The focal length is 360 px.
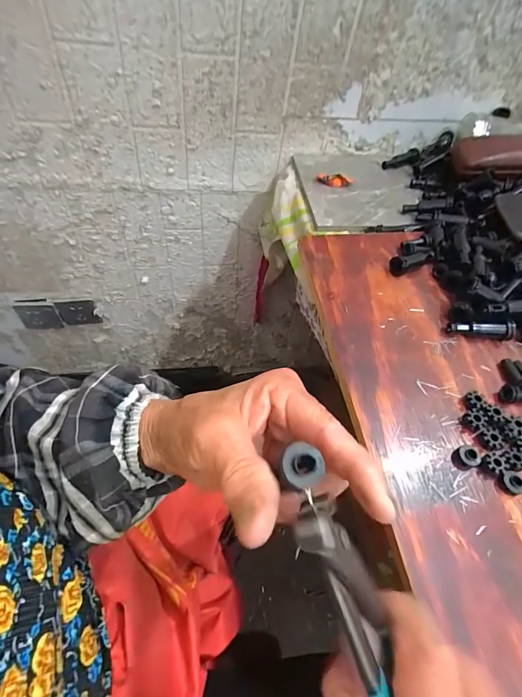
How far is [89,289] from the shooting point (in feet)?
2.714

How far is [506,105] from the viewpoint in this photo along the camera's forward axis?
590 mm

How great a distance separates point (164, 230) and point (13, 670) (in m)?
0.681

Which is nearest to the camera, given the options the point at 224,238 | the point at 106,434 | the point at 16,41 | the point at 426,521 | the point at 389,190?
the point at 106,434

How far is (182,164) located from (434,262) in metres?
0.438

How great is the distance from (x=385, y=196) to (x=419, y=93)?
0.164 m

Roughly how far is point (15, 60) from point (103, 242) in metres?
0.304

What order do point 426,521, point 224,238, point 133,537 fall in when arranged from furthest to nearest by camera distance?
point 224,238 → point 133,537 → point 426,521

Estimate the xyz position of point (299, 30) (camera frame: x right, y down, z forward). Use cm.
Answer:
(5.0, -41.5, 46.9)

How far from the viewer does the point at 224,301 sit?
3.066 ft

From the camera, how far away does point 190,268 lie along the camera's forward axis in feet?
2.679

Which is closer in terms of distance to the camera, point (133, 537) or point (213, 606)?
point (133, 537)

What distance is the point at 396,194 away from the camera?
57.3 centimetres

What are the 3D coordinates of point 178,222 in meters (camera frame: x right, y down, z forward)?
(-0.164, -0.250, 0.709)

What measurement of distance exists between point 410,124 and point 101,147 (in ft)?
1.677

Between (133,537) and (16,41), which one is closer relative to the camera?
(133,537)

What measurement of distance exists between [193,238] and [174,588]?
612 mm

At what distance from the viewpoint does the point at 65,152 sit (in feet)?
1.874

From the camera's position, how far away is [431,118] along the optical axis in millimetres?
596

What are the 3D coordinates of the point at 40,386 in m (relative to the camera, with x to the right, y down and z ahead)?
(-0.164, 0.028, 0.265)

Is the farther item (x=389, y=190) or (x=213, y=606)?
(x=389, y=190)

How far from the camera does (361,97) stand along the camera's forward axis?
0.552 meters

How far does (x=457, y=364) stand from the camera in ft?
1.242
